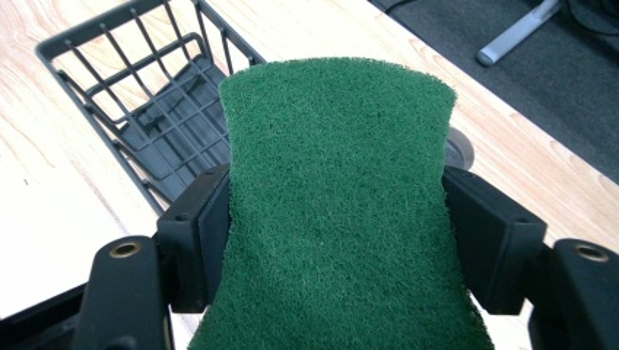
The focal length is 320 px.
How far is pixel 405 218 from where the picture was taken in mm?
80

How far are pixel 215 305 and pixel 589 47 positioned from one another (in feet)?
5.451

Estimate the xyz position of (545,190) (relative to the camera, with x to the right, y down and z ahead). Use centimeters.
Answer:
(20.3, 1.2, 27.0)

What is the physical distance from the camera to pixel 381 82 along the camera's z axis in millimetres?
87

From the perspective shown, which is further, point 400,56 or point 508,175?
point 400,56

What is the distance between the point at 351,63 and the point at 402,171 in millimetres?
33

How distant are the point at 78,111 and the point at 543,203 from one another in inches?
15.81

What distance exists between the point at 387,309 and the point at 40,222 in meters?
0.266

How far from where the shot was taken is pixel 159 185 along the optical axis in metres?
0.231

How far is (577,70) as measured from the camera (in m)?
1.160

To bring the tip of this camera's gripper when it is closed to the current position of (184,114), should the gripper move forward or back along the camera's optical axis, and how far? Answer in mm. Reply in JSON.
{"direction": "forward", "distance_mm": 128}

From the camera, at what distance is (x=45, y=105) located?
26.7 centimetres

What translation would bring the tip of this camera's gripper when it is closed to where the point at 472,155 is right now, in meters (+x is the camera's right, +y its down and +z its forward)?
(0.136, -0.026, 0.166)

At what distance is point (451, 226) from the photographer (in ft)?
0.276

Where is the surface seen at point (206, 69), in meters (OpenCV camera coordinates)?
(-0.076, -0.079, 0.235)

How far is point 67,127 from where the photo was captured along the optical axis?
260 mm

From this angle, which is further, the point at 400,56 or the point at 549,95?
the point at 549,95

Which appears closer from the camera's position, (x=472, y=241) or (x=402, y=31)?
(x=472, y=241)

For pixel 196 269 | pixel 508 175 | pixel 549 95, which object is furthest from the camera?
pixel 549 95

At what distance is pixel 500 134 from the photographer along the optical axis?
0.288 m

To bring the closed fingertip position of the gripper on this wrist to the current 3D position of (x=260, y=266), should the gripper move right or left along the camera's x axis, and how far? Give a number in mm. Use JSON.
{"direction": "left", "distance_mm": 21}

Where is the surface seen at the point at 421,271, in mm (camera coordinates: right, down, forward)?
(28, 24, 78)

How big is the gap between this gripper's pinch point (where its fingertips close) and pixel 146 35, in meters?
0.170

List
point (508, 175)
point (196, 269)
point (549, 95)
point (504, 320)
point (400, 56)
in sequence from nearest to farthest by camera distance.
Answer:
point (196, 269) < point (504, 320) < point (508, 175) < point (400, 56) < point (549, 95)

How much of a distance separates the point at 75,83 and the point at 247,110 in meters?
0.142

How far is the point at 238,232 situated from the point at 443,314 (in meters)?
0.054

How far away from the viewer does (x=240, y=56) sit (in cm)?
29.6
